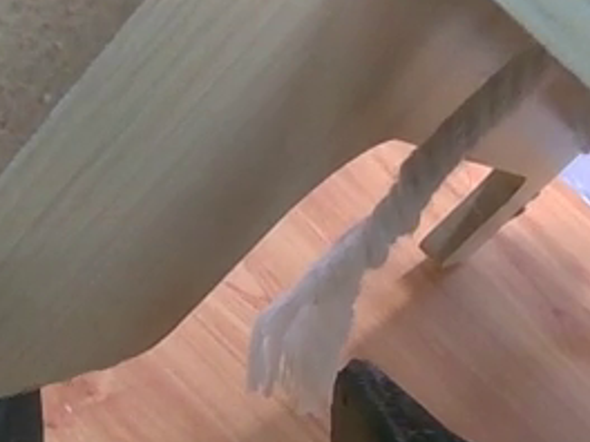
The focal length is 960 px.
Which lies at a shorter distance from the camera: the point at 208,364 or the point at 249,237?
point at 249,237
